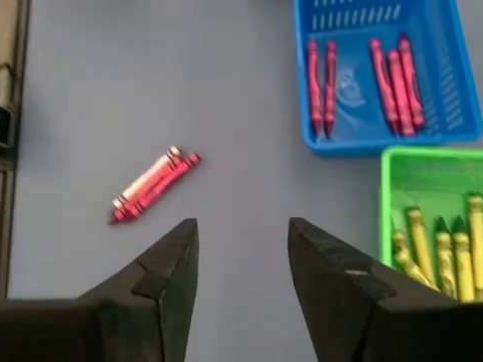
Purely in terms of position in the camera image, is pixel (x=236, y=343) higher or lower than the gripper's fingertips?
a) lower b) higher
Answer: a) lower
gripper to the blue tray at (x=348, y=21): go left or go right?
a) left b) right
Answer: b) right
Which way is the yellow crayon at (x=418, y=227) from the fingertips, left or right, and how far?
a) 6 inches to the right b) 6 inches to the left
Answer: a) 6 inches to the right
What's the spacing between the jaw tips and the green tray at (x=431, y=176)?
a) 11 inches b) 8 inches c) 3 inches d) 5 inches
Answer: b) 8 inches
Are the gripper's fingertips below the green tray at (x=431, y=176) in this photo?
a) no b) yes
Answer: b) yes
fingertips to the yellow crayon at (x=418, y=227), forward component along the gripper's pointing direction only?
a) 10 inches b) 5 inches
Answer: b) 5 inches
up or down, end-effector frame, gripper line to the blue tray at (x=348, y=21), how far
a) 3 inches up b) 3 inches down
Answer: a) 3 inches up
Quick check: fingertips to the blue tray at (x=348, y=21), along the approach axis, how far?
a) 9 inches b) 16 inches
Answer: a) 9 inches
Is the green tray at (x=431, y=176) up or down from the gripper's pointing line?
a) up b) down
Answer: b) down
